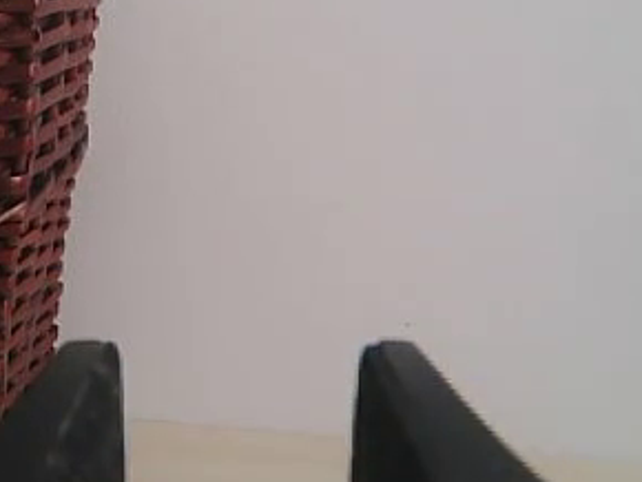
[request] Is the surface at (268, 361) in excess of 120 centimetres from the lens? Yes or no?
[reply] no
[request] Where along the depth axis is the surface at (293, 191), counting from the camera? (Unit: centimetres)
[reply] Depth: 66.0 centimetres.
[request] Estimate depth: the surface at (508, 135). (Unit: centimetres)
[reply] Approximately 65.6 centimetres.
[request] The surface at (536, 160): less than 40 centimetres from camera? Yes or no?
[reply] no
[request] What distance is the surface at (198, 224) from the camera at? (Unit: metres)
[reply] It's roughly 0.665 metres from the lens.
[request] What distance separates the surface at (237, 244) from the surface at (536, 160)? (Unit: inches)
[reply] Approximately 7.3 inches.
